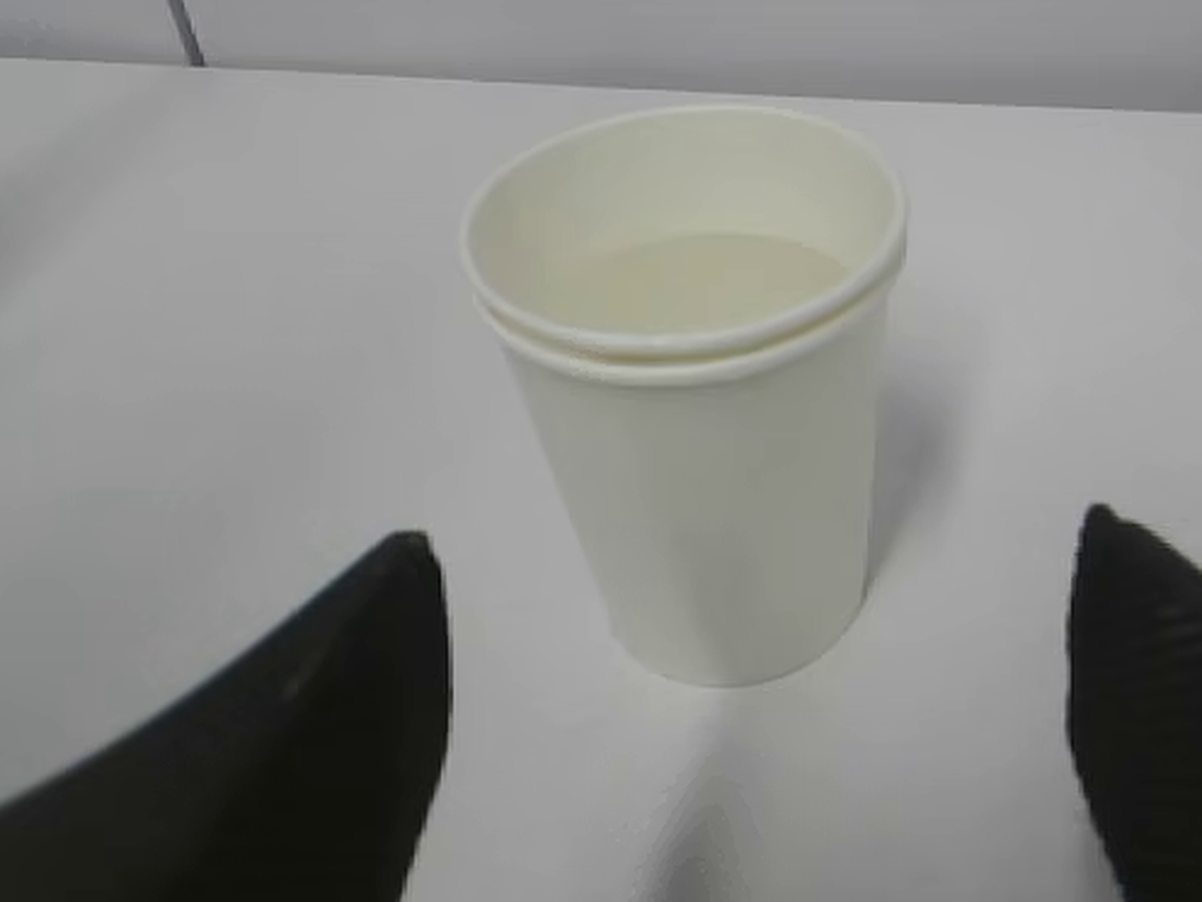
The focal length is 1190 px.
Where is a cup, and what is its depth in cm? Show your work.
Location: (684, 267)
Opposite edges: (634, 115), (846, 626)
Apparent size = sqrt((846 - 634)^2 + (626 - 115)^2) = 553 px
Actual size: about 10.6 cm
Depth = focal length * actual size / apparent size = 1190 * 10.6 / 553 = 22.8 cm
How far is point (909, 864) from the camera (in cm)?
19.7
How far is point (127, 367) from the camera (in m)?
0.330
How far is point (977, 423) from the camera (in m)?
0.282
